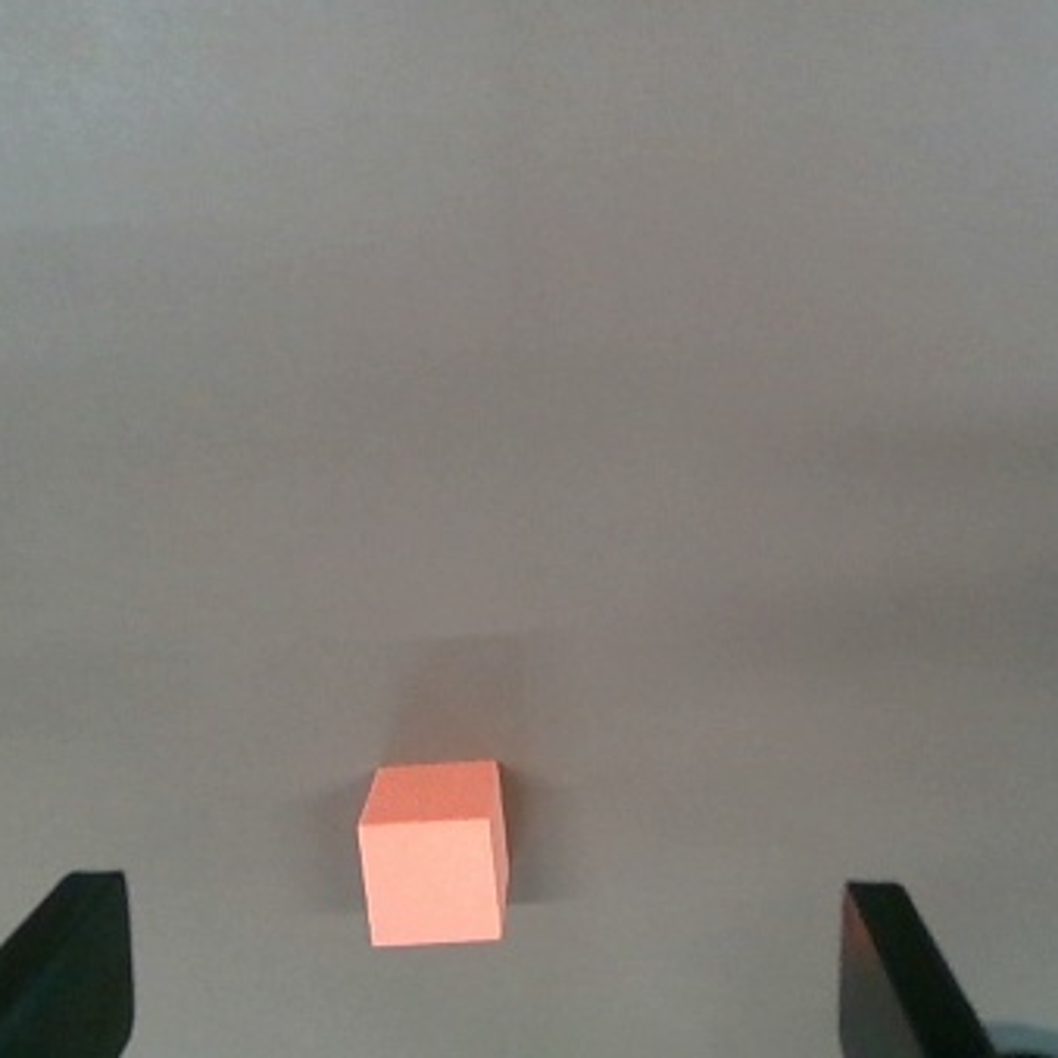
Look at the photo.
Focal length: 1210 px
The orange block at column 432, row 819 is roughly 6.4 cm across.
